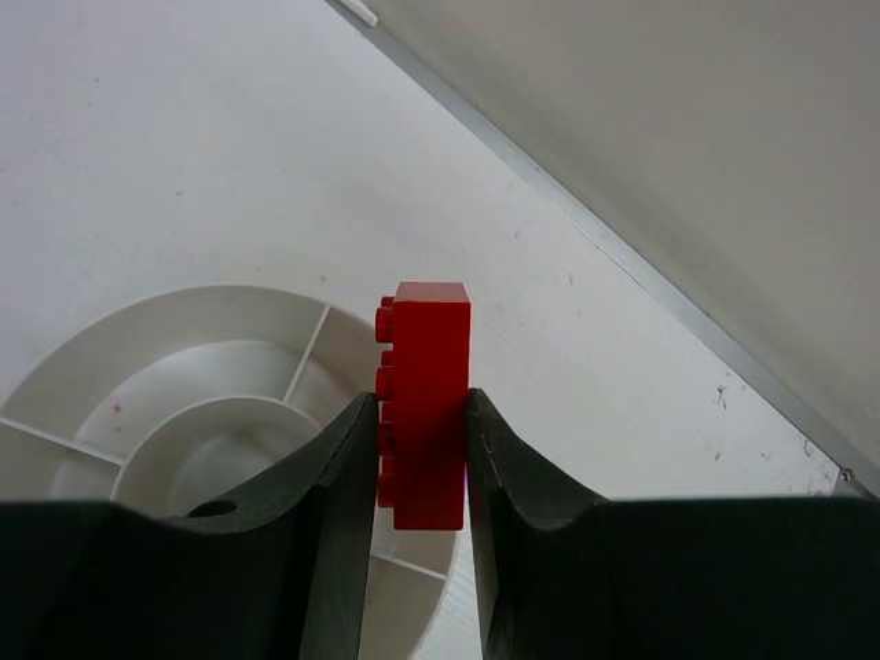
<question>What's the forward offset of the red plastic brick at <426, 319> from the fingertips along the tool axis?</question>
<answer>Roughly 6 millimetres.</answer>
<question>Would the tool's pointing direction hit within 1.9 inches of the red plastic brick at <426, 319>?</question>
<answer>yes</answer>
